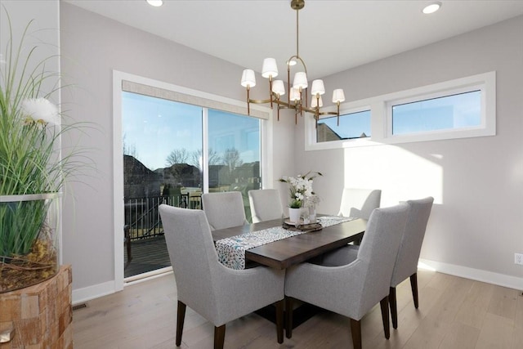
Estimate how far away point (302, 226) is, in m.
2.418
